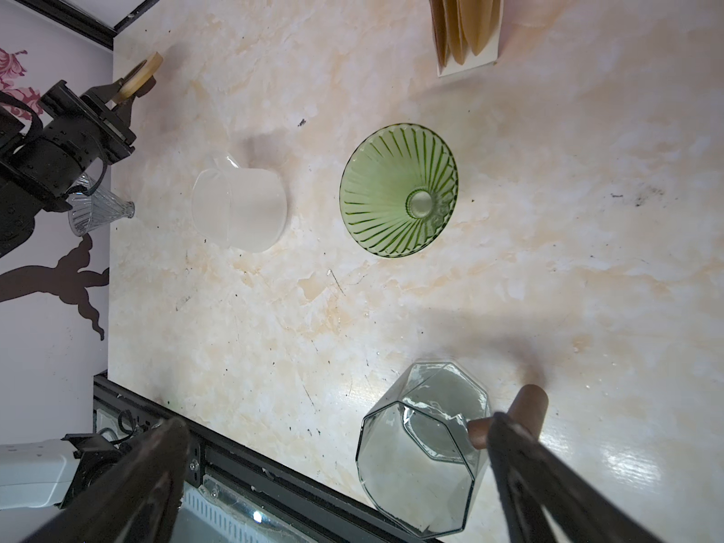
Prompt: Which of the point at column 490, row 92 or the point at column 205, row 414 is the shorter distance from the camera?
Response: point at column 490, row 92

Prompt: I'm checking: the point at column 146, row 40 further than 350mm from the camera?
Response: Yes

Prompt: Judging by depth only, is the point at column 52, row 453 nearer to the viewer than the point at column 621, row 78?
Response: No

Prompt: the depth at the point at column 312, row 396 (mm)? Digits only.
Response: 373

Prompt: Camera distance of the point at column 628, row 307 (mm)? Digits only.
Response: 239

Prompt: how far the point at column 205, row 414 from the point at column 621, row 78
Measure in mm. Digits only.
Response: 603

